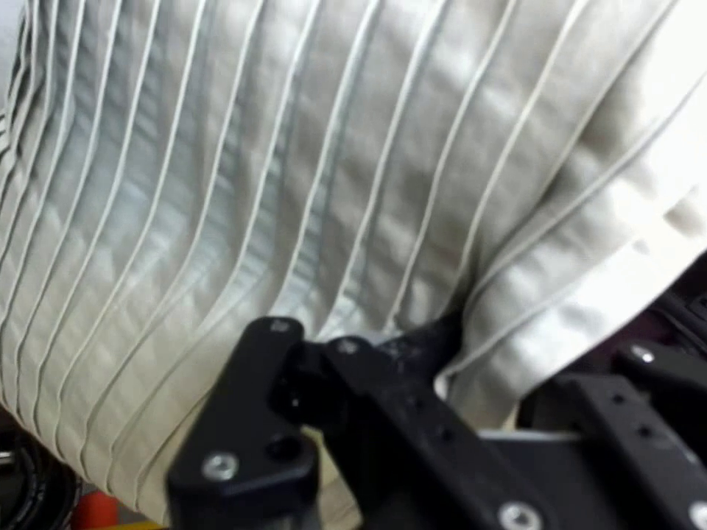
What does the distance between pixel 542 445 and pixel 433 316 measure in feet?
0.195

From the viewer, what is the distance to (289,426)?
0.312 feet

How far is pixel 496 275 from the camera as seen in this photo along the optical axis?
0.127 meters

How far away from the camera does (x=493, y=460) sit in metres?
0.078

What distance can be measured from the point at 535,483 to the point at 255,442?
0.045 metres

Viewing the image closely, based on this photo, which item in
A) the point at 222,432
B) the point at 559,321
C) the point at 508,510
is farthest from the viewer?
the point at 559,321

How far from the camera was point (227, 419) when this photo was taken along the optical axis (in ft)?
0.317

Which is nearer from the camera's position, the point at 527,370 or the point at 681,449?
the point at 681,449

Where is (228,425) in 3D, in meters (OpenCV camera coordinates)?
(-0.022, 0.028, 0.094)

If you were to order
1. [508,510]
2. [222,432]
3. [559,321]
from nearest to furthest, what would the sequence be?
[508,510] → [222,432] → [559,321]

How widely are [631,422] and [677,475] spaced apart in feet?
0.049

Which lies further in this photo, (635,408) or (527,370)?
(527,370)

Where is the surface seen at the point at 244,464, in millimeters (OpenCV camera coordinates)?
(-17, 32, 86)

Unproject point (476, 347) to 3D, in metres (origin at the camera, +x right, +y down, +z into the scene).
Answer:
(0.029, 0.019, 0.126)

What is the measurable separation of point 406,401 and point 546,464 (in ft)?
0.091

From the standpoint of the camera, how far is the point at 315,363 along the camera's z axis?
11.7 cm

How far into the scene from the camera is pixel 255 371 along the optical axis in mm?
111

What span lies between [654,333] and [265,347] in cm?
149.0

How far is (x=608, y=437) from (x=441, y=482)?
0.098ft

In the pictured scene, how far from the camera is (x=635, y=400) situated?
0.310ft

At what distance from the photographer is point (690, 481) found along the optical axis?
0.239 ft

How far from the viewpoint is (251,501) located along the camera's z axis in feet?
0.277
